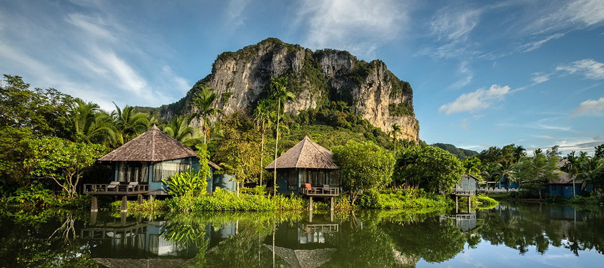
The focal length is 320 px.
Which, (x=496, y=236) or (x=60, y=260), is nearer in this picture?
(x=60, y=260)

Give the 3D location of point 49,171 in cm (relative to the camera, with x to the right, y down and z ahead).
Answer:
(-1537, 231, 1966)

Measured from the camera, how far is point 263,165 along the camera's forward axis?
28.0 metres

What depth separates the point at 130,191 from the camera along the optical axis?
18.8m

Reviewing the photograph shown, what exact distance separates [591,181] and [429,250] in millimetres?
35332

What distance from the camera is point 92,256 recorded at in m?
9.29

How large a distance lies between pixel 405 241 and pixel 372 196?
11.9 meters

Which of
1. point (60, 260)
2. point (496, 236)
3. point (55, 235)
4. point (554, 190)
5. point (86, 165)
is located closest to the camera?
point (60, 260)

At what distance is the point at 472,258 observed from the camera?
10648 mm

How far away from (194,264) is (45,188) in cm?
1895

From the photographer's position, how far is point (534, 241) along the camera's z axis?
13.6 meters

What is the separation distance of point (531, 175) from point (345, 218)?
3260cm

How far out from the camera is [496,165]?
52.2 m

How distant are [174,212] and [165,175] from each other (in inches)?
128

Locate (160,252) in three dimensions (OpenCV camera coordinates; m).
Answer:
(-4.42, 3.71, 10.09)

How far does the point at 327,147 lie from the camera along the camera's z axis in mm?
47031

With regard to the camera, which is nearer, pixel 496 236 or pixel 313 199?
pixel 496 236

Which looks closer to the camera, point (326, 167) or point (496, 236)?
point (496, 236)

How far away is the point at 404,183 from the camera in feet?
109

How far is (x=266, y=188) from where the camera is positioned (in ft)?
91.0

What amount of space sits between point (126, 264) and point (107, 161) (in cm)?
1354

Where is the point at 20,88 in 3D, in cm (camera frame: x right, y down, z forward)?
(-1823, -293, 2088)

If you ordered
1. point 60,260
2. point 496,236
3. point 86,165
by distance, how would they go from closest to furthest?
point 60,260 → point 496,236 → point 86,165
